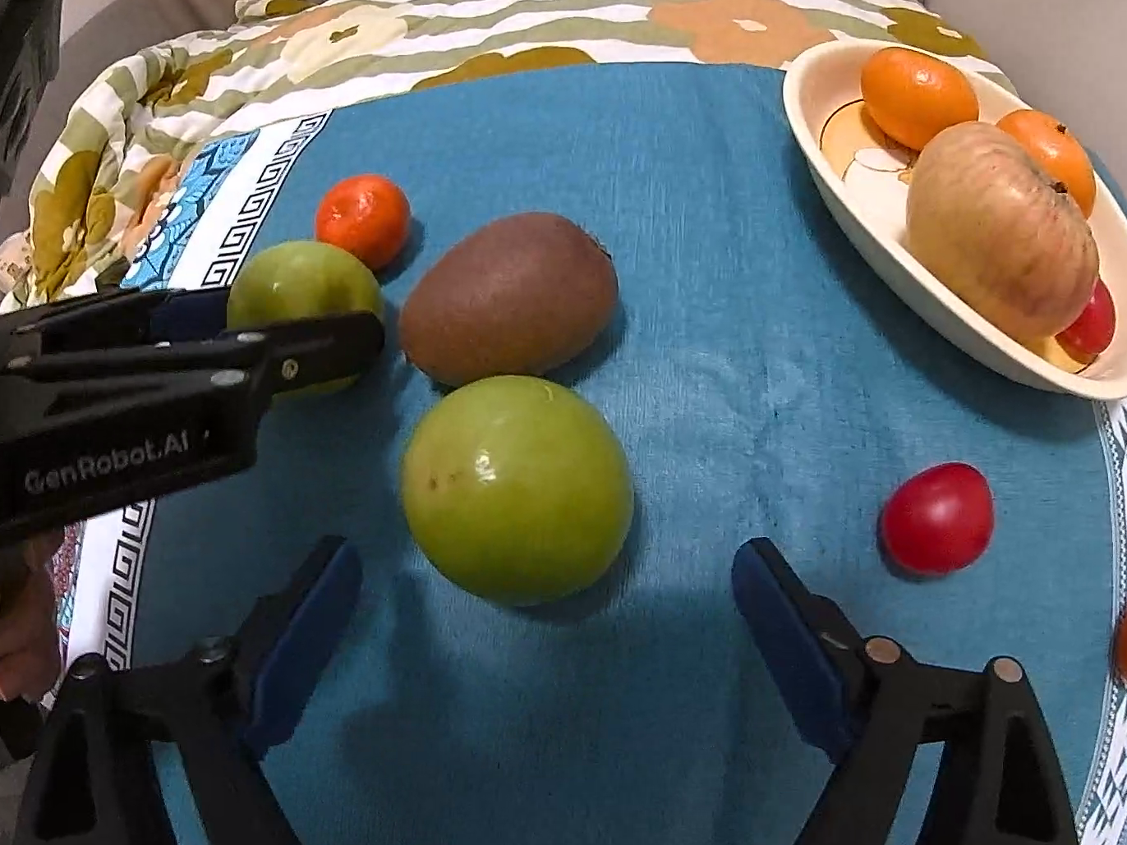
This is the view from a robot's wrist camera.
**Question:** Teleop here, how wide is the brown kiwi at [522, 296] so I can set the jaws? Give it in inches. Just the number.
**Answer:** 2.4

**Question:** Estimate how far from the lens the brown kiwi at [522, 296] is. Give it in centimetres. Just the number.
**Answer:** 12.9

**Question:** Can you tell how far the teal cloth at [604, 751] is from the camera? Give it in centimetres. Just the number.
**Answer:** 10.9

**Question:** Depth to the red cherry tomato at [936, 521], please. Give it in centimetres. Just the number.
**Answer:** 9.5

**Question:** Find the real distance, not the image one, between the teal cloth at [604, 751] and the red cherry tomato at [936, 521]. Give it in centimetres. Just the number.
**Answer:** 10.4

